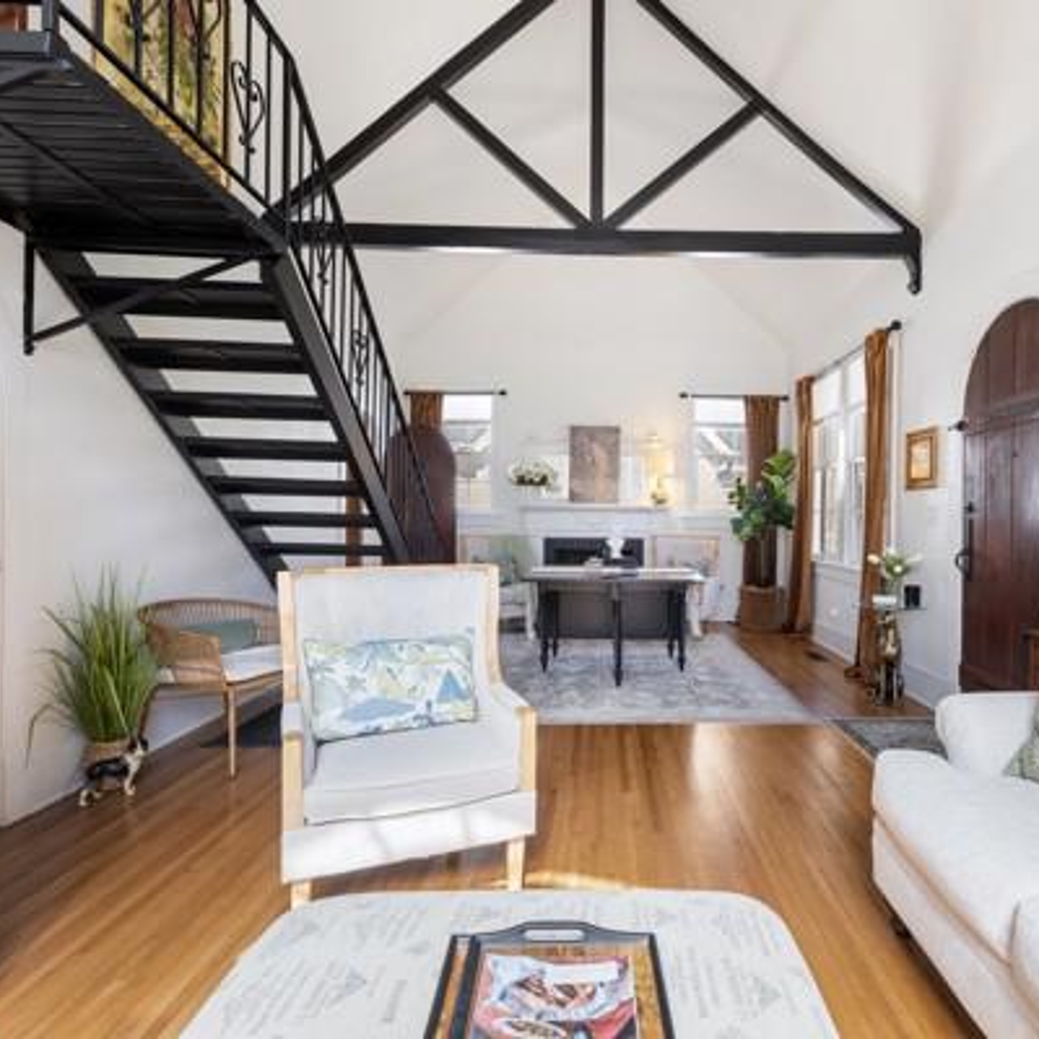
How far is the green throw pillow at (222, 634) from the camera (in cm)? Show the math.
Endpoints: (189, 631), (257, 624)
Real size ≈ 34.7 cm
Size in the image = sqrt((257 - 189)^2 + (631 - 624)^2) = 68 px
Focal length ≈ 700 px
Depth = focal length * real size / size in the image = 700 * 34.7 / 68 = 357.2 cm
